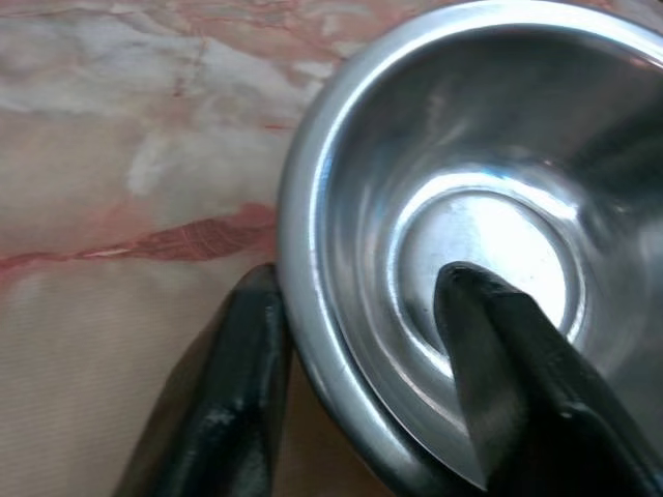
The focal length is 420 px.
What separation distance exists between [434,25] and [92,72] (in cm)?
14.7

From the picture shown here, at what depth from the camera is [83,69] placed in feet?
0.574

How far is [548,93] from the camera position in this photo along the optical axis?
0.393 feet

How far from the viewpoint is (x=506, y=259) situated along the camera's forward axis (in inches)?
5.41

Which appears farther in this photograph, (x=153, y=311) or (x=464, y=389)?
(x=153, y=311)

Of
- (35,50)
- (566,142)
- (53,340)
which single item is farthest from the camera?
(35,50)

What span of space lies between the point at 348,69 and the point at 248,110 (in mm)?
88

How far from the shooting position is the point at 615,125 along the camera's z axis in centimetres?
12.1

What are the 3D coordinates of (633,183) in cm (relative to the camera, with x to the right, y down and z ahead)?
(9.0, -2.0, 12.8)

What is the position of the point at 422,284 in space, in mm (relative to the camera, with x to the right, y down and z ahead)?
(26, 11, 128)

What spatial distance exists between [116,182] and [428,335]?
114 millimetres

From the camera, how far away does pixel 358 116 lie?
95mm

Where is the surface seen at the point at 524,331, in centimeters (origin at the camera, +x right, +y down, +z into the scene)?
(3.0, 1.3, 6.7)

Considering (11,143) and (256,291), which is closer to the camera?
(256,291)

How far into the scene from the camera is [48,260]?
0.123m

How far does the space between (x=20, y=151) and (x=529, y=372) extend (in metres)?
0.171

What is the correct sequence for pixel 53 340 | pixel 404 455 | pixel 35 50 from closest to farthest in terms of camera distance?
pixel 404 455
pixel 53 340
pixel 35 50

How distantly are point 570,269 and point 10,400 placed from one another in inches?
6.44

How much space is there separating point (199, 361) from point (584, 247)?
0.129 metres

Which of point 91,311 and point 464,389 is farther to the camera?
point 91,311

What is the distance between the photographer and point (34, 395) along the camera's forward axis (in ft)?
0.334

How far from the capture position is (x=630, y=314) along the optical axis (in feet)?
0.427

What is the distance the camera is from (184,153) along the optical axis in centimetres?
15.3
